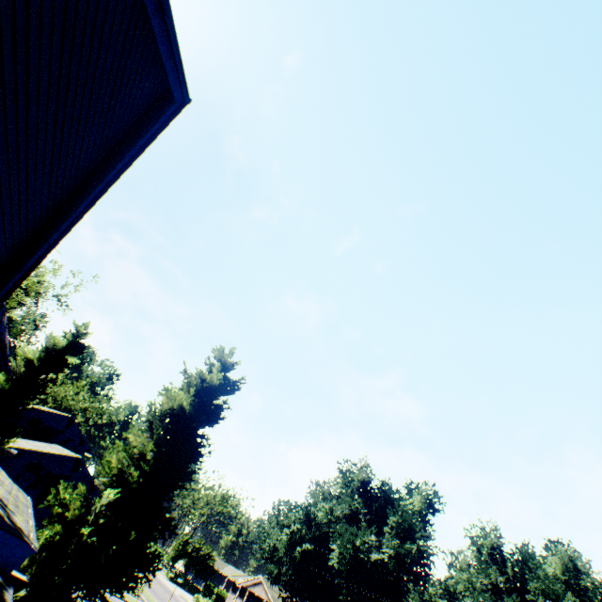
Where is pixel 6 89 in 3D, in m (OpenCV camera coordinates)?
(-3.94, -2.82, 4.02)

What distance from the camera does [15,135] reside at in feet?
15.4

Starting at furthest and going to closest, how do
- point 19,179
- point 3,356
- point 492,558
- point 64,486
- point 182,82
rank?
point 492,558
point 64,486
point 3,356
point 182,82
point 19,179

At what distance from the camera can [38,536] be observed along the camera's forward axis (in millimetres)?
14695

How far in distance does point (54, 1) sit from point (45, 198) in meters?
4.12

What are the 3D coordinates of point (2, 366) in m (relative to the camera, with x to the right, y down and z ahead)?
(-13.54, 2.96, 13.65)

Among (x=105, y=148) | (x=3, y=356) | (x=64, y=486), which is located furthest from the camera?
(x=64, y=486)

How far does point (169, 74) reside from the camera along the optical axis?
225 inches

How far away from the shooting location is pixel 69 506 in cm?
1559

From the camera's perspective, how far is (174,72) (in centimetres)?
579

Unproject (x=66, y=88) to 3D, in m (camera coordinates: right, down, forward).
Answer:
(-3.70, -3.34, 4.74)

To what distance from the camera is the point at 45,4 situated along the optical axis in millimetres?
3582

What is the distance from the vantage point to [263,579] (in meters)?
48.6

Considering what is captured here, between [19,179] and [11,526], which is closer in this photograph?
[19,179]

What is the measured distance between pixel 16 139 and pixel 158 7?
3011mm

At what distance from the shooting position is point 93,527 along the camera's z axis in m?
14.2

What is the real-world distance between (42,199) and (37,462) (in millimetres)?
35961

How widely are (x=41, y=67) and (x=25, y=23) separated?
2.14ft

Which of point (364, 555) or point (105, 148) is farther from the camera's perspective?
point (364, 555)

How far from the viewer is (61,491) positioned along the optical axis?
52.4 ft

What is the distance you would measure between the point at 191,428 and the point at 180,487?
10.5ft

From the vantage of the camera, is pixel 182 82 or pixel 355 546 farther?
pixel 355 546

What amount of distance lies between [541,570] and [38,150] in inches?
2584
